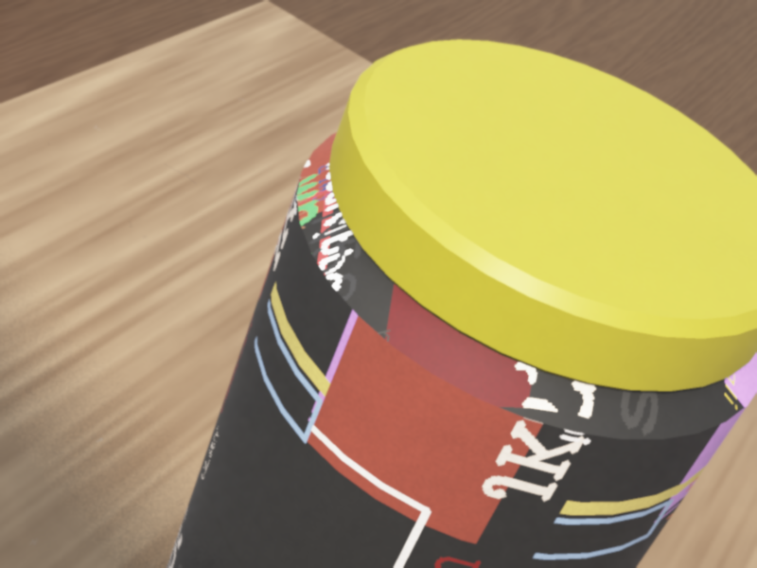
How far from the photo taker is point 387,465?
203mm

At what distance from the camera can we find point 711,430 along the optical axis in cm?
20.3

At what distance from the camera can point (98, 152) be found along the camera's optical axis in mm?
436

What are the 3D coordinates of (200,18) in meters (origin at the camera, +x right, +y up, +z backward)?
(-0.282, 0.420, -2.017)

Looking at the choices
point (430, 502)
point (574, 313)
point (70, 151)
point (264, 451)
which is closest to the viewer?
point (574, 313)

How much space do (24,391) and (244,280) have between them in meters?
0.089

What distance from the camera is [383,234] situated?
0.633 ft

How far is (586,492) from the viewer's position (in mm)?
200

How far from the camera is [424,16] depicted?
7.505ft

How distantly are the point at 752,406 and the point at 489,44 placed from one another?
24.8cm

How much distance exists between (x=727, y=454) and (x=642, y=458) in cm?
23.3

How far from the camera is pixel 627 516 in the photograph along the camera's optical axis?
0.686ft

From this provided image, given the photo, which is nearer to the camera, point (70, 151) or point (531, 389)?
point (531, 389)

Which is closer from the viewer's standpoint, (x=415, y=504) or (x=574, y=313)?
(x=574, y=313)

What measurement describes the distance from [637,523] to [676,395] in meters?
0.027

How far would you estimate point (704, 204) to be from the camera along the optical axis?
0.216 meters

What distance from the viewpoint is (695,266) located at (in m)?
0.199

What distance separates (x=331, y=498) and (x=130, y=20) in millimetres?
1823

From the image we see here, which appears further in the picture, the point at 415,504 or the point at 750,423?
the point at 750,423

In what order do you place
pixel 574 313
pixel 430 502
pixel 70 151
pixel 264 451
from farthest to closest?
pixel 70 151
pixel 264 451
pixel 430 502
pixel 574 313

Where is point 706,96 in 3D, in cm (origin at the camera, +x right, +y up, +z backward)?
(62.1, 35.6, -241.3)

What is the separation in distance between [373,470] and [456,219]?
1.77 inches

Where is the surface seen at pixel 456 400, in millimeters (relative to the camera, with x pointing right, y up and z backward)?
(12, -18, -191)
